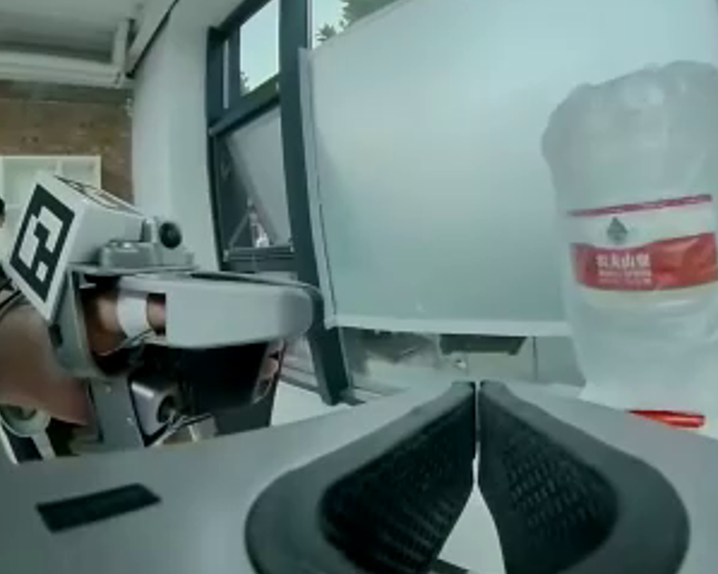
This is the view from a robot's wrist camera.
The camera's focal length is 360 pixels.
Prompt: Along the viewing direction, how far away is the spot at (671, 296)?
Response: It's 11.6 in away.

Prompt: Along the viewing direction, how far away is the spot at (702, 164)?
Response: It's 9.6 in away.

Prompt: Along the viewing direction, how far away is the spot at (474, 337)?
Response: It's 51.7 in away.

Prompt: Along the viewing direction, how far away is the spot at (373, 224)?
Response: It's 56.2 in away.

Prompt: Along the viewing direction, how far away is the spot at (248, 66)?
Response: It's 77.5 in away.

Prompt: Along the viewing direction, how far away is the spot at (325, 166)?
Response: It's 61.4 in away.

